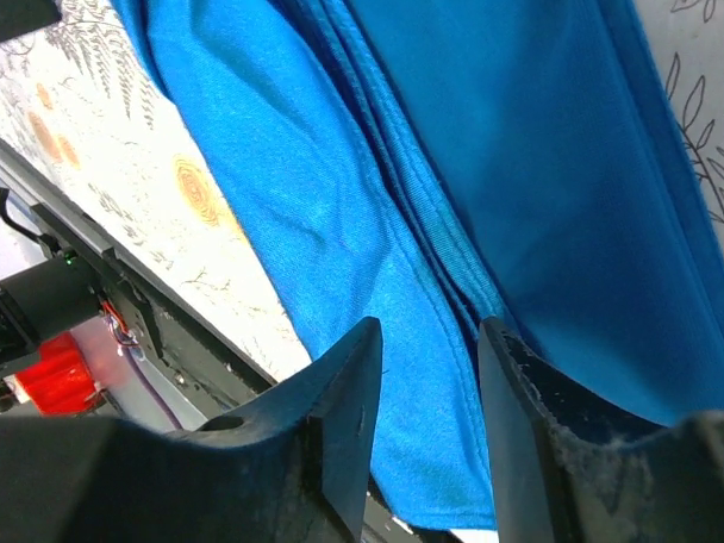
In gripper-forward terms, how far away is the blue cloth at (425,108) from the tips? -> approx. 3.5 centimetres
